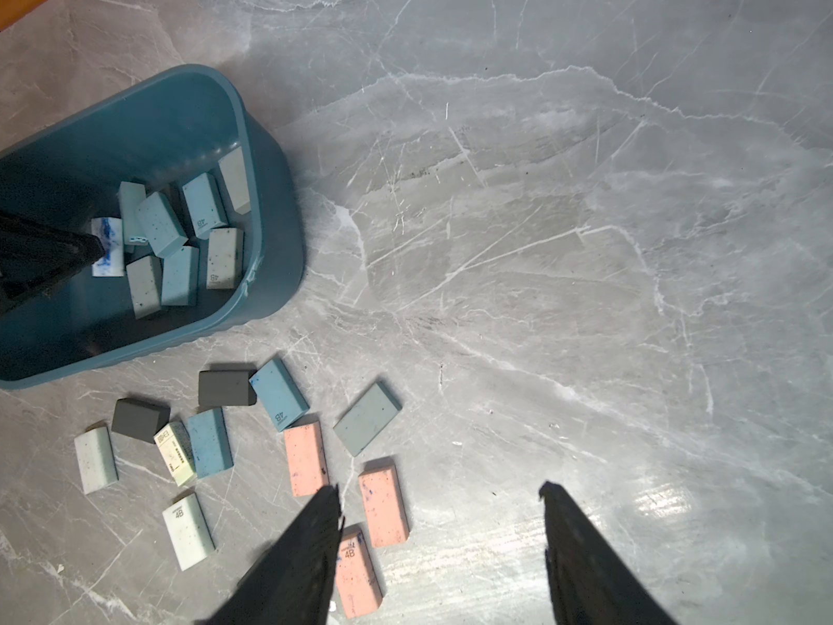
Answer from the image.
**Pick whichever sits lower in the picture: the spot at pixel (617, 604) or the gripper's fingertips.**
The spot at pixel (617, 604) is lower in the picture.

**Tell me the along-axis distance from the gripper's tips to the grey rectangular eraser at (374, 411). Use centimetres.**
It's 12 centimetres.

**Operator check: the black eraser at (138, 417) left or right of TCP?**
Hmm, left.

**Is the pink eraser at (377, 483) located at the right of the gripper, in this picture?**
Nope.

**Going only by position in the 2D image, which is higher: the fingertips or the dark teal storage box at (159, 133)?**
In the 2D image, the dark teal storage box at (159, 133) appears higher than the fingertips.

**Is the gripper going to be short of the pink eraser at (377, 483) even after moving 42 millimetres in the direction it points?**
Yep.

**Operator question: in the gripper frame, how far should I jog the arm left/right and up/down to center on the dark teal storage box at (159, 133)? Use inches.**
The gripper should go 9 inches to the left and 3 inches up.

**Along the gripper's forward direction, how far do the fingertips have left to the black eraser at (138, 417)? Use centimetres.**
That'd be 15 centimetres.

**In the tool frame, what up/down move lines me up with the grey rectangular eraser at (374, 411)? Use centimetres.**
Go 8 centimetres down.

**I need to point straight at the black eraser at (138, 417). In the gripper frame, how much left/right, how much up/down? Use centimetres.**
The sideways and vertical offset from the gripper's axis to the black eraser at (138, 417) is 24 centimetres to the left and 11 centimetres down.

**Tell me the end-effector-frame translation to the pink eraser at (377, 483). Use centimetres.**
Using the gripper's own axes, the move from the fingertips to the pink eraser at (377, 483) is 4 centimetres to the left, 12 centimetres down and 10 centimetres forward.

